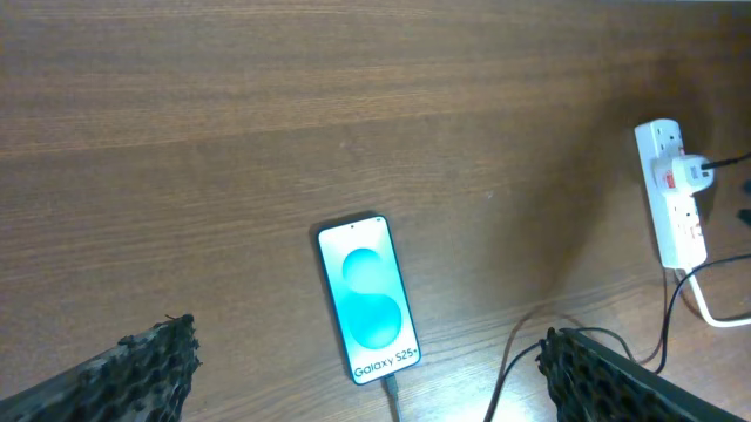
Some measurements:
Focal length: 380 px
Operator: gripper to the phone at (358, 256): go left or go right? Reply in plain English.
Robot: For the phone at (358, 256), it's left.
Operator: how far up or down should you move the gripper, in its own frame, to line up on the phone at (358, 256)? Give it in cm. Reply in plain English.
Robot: It's 13.7 cm down in the gripper's frame.
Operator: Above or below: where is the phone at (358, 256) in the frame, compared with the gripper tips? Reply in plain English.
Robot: In the frame, the phone at (358, 256) is above the gripper tips.
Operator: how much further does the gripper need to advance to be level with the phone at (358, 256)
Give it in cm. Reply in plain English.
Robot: 25.5 cm.
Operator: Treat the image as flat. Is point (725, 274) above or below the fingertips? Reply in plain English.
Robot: Point (725, 274) appears above the fingertips in the image.
